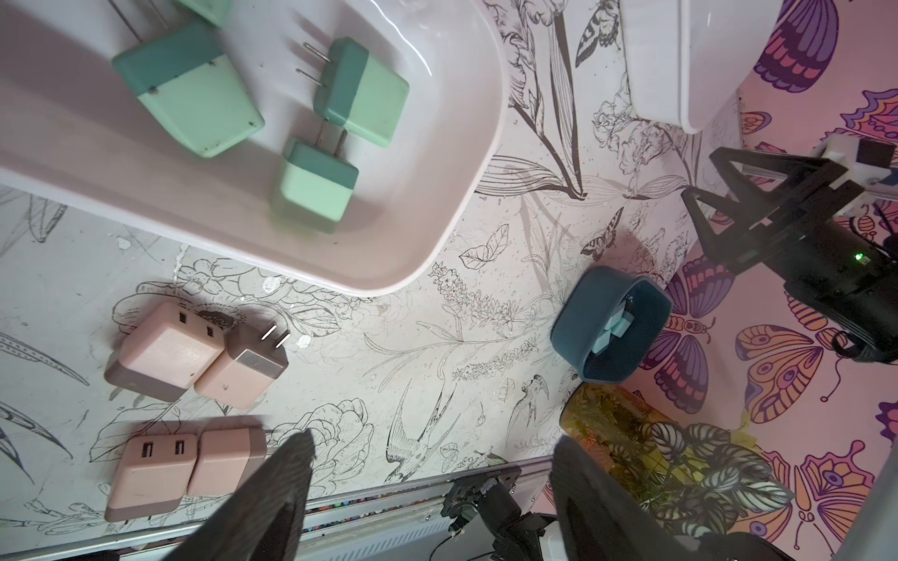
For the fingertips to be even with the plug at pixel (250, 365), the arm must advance 0.104 metres.
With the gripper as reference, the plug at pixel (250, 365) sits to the left.
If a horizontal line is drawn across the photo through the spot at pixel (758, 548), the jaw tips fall above it.
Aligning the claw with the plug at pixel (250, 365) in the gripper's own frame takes 0.125 metres to the left and 0.060 metres down.
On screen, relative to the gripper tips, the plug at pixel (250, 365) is higher.
